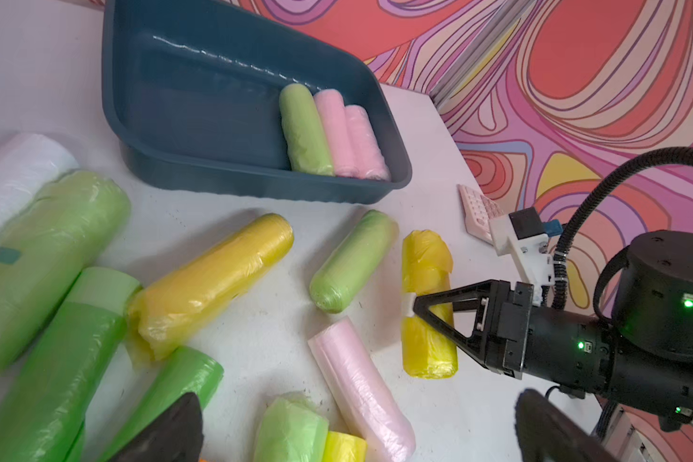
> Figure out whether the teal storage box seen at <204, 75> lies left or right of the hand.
From what I can see, left.
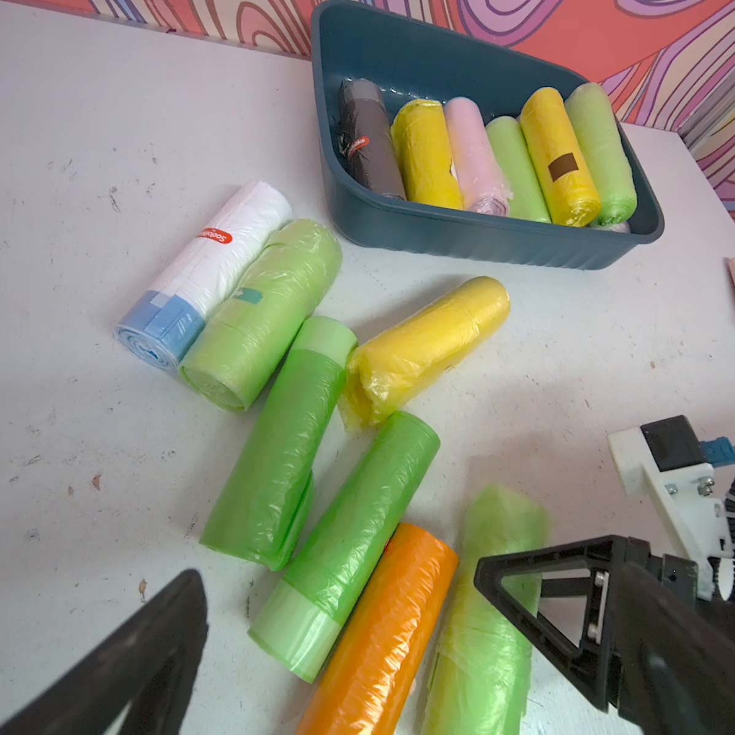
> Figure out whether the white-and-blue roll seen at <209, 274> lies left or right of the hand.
From what I can see, left.
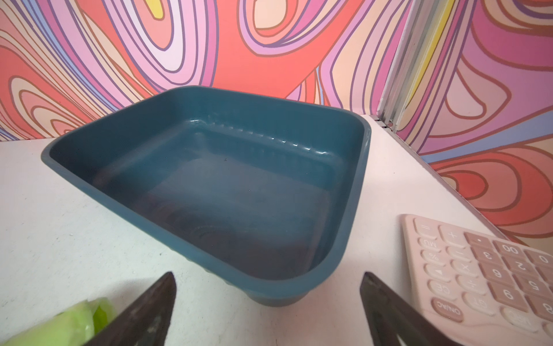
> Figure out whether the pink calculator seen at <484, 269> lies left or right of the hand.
From what I can see, right.
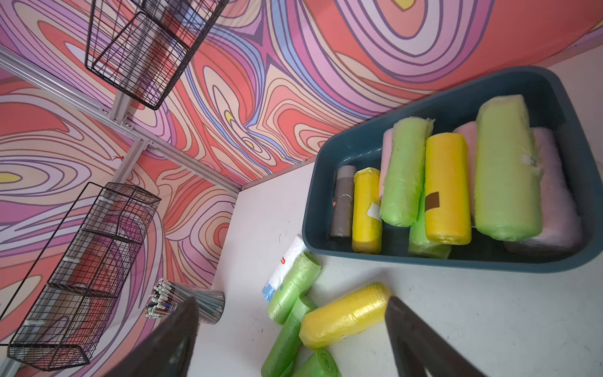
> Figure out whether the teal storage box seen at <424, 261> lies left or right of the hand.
From what I can see, right.
